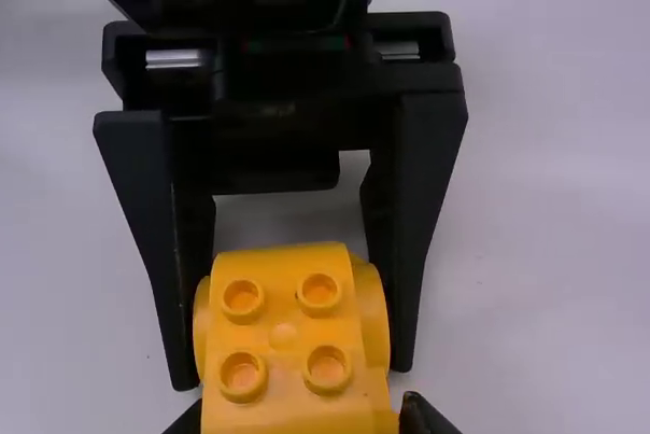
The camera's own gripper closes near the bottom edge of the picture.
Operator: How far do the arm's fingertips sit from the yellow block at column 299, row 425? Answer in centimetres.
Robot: 0.8 cm
